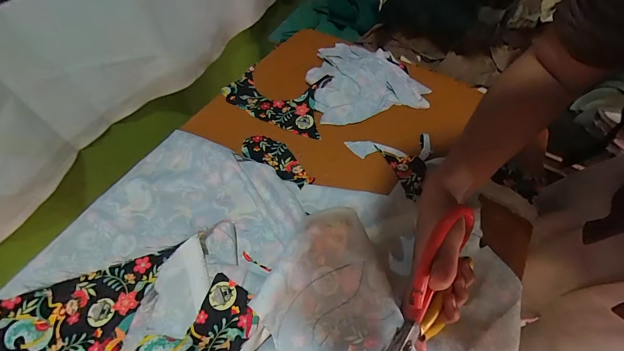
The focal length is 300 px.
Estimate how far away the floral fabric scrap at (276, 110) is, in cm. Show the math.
Edge pixels: (221, 89), (314, 106)
Physical size: about 15.1 cm
Size in the image = sqrt((314 - 221)^2 + (106 - 89)^2) = 95 px
Depth = focal length * physical size / size in the image = 300 * 15.1 / 95 = 47.7 cm
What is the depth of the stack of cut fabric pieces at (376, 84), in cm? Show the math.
Edge pixels: (308, 84), (422, 84)
Physical size: about 19.6 cm
Size in the image = 422 - 308 = 114 px
Depth = focal length * physical size / size in the image = 300 * 19.6 / 114 = 51.6 cm
